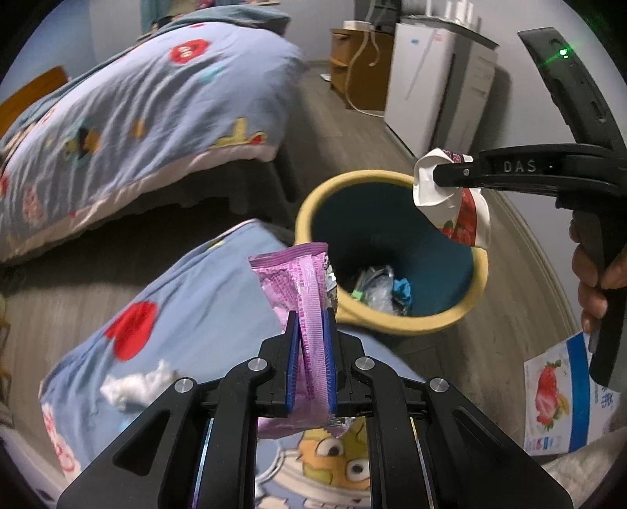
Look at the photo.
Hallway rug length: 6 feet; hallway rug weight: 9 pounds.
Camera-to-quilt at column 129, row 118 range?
Roughly 29.5 centimeters from the viewpoint.
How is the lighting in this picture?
Soft indoor light, fairly even
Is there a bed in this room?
Yes, there is a bed in the upper left of the photo.
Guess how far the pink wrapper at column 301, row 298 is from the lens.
Somewhere near 11.9 centimeters.
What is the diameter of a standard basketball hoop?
A standard basketball hoop is 18 inches, or about 46 centimetres, across.
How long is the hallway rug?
The hallway rug is 6 feet long.
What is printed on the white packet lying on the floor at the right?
It has a picture of a red strawberry and a blue stripe.
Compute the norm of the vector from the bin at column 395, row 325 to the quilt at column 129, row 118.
Around 54.6 centimeters, point to point.
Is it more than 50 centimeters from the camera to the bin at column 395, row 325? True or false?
false
